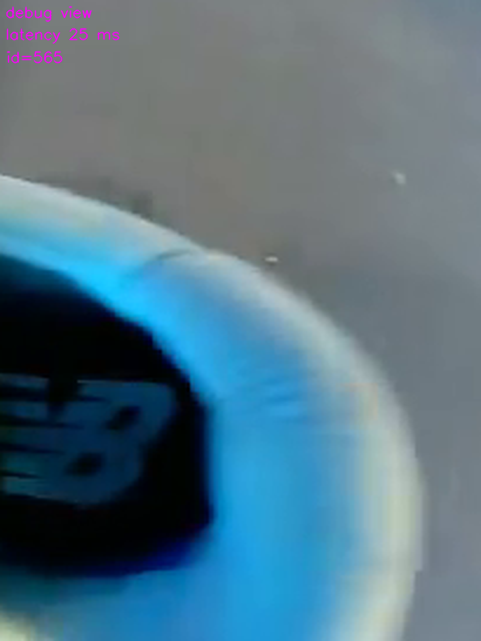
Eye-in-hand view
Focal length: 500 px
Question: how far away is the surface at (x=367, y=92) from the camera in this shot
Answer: 165 millimetres

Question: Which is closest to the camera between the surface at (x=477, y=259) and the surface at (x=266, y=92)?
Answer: the surface at (x=266, y=92)

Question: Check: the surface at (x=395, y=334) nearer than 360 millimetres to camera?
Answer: yes

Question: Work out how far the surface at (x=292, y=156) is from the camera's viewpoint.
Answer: 155 millimetres

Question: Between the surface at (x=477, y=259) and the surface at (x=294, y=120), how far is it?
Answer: 87 millimetres

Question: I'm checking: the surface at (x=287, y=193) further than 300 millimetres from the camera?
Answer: no

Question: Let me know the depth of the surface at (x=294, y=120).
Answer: 156 millimetres

